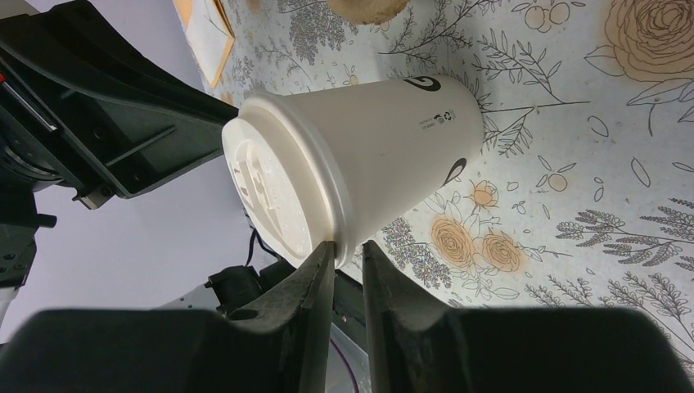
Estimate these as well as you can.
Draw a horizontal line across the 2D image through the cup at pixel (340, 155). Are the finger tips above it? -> no
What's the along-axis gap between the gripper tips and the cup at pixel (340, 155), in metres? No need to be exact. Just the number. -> 0.02
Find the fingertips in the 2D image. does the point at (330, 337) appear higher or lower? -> lower
